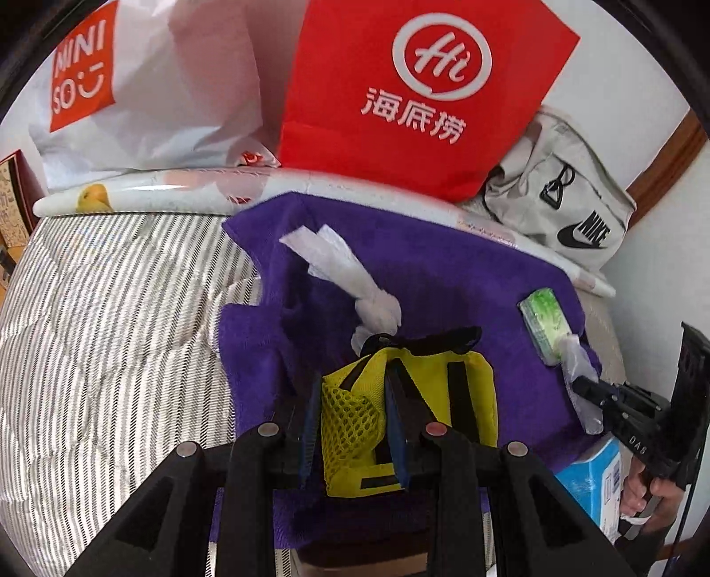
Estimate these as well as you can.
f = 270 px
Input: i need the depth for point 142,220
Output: About 17.0 centimeters.
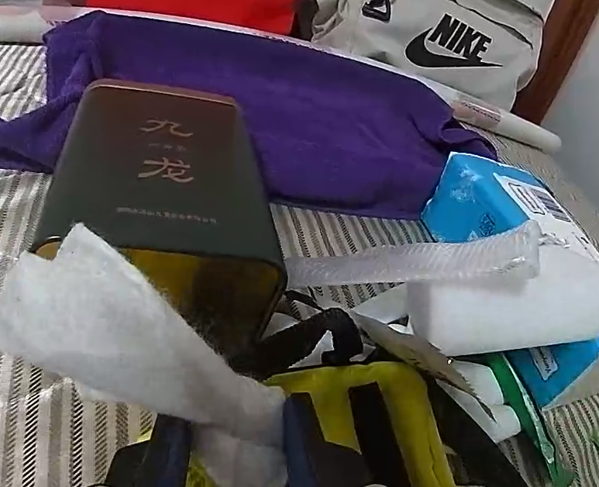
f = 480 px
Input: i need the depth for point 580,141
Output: About 69.7 centimeters.
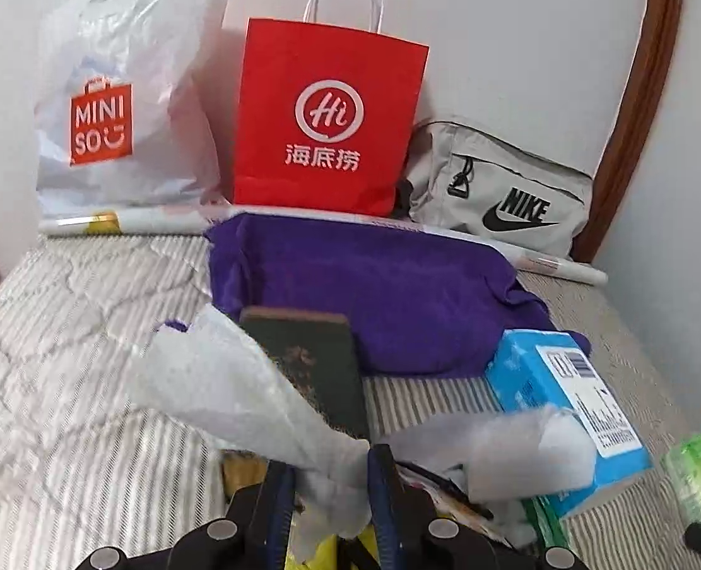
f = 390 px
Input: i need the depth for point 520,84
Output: About 58.2 centimeters.
